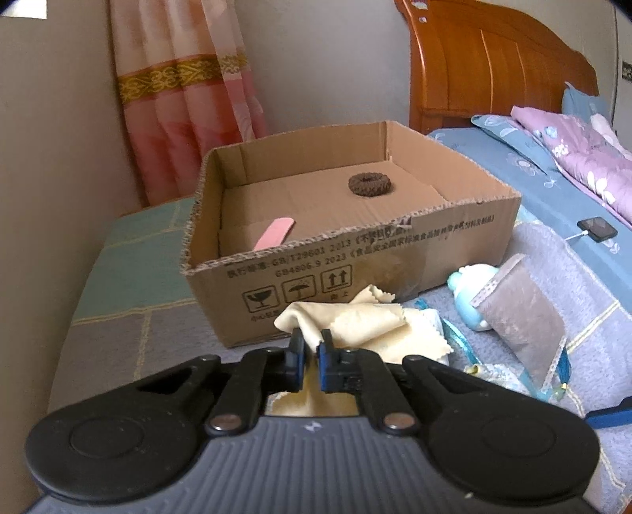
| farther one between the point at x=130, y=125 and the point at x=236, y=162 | point at x=130, y=125 |
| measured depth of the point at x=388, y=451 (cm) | 5.0 |
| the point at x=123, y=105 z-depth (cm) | 47.0 |
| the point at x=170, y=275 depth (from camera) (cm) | 27.1 |
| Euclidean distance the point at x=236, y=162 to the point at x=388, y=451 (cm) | 37.1 |
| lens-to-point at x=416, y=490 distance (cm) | 3.9 |
